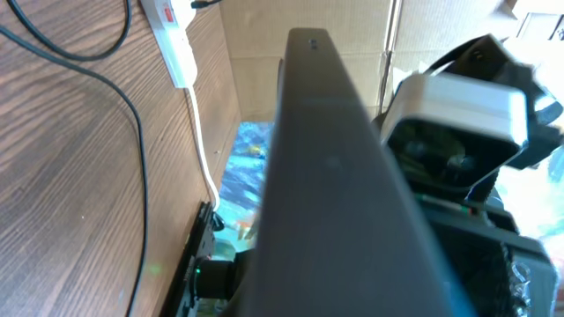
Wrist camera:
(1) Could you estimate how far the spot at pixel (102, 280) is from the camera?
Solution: around 308 millimeters
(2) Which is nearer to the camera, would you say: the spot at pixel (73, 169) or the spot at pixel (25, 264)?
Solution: the spot at pixel (25, 264)
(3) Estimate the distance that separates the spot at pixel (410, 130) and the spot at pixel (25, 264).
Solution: around 296 millimeters
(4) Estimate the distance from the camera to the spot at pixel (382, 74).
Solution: around 806 millimeters
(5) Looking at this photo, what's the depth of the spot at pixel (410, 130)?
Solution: around 104 millimeters
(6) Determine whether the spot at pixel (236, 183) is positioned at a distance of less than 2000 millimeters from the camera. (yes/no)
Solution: yes
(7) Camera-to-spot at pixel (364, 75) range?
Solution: around 810 millimeters
